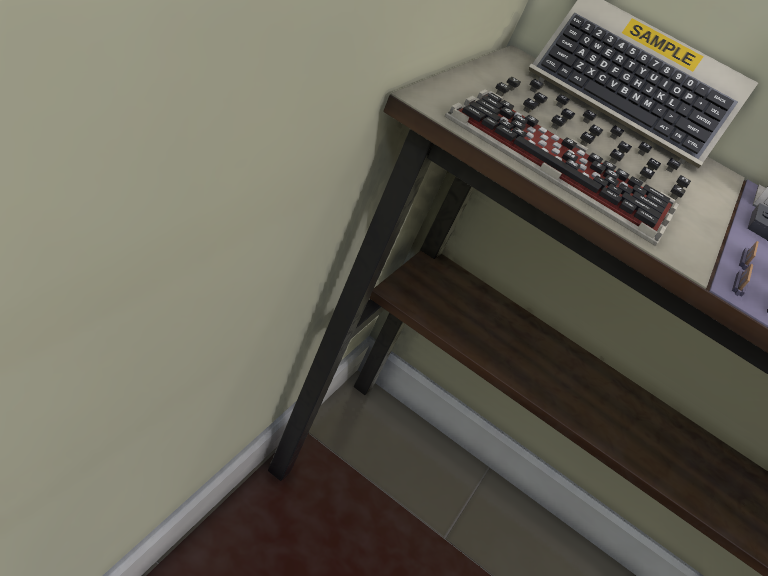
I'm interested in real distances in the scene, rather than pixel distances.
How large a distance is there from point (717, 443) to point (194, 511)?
0.911 metres

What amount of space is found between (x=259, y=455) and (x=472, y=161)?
76.8cm

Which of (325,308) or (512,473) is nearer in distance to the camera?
(325,308)

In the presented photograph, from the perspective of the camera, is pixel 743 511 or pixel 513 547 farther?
pixel 513 547

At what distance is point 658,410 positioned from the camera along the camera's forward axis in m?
1.228

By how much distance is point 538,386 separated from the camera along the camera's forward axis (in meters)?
1.164

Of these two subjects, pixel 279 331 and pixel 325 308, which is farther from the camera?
pixel 325 308

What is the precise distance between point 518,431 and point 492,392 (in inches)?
4.05

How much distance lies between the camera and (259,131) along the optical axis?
2.140 feet

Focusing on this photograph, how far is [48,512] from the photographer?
2.454 feet

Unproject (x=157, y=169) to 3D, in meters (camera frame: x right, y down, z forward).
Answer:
(-0.180, -0.094, 0.554)

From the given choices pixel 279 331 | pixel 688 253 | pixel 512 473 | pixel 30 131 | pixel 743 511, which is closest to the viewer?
pixel 30 131

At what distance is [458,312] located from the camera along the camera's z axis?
123.8cm

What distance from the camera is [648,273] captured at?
2.546 ft

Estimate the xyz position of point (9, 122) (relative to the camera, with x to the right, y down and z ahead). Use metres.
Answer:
(-0.219, -0.097, 0.407)

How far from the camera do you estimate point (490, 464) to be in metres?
1.557

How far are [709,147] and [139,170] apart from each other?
2.663 feet

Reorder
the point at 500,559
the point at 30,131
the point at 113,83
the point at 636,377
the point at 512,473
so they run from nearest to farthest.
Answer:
the point at 30,131, the point at 113,83, the point at 636,377, the point at 500,559, the point at 512,473

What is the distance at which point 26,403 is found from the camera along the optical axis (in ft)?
1.941

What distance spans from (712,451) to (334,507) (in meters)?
0.693

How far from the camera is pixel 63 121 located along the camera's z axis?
44.2cm

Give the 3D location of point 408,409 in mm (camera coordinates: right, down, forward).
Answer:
(57, 281, 1607)

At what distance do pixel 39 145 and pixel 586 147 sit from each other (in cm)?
66.5
